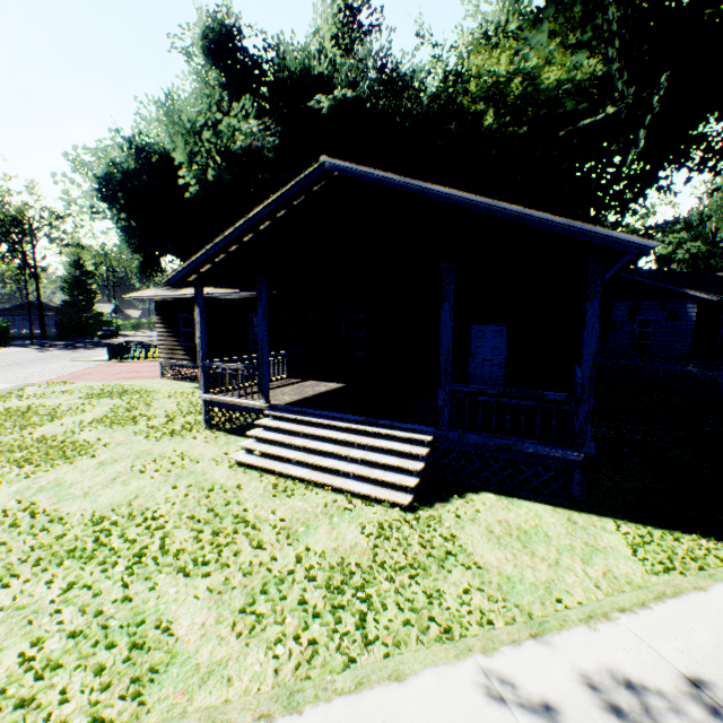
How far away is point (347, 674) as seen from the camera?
3377mm

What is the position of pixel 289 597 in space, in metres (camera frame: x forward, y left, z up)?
(4.45, 0.88, -2.90)

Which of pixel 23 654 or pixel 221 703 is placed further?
pixel 23 654

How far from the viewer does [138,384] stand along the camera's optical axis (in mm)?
18500

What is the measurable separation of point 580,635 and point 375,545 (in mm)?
2632

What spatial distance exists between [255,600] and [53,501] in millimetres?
5094

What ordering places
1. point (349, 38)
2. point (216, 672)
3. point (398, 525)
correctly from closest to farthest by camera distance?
point (216, 672), point (398, 525), point (349, 38)

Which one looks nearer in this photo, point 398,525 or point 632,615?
point 632,615

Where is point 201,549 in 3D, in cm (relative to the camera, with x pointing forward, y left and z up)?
(534, 236, -278)

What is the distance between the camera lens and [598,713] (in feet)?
10.0

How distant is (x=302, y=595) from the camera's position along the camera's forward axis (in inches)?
170

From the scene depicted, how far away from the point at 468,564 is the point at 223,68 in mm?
25935

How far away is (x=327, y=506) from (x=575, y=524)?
4231 millimetres

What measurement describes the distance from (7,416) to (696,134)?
32.7 m

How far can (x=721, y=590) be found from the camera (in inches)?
175

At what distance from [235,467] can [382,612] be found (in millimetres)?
5182

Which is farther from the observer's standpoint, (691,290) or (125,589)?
(691,290)

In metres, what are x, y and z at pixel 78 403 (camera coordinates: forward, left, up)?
(14.23, 11.14, -1.67)

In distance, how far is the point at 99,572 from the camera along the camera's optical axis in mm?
4871

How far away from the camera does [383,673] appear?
338cm

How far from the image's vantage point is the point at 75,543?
5.47 meters

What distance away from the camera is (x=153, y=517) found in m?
6.11

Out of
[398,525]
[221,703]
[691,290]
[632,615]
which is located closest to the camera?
[221,703]
